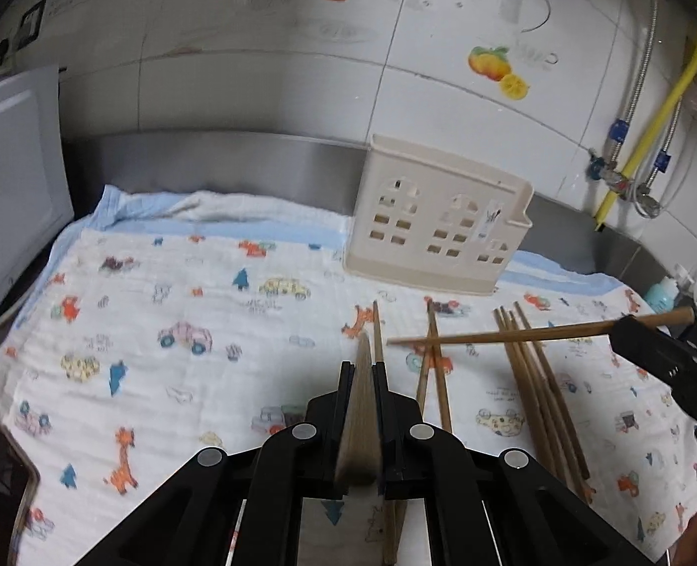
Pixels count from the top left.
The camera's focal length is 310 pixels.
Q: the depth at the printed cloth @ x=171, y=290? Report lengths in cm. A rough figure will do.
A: About 27 centimeters.
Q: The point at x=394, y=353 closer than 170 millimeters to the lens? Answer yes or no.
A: No.
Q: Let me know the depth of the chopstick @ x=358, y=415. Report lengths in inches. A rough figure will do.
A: About 3 inches.
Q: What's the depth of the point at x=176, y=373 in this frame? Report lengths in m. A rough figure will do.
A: About 0.21 meters.
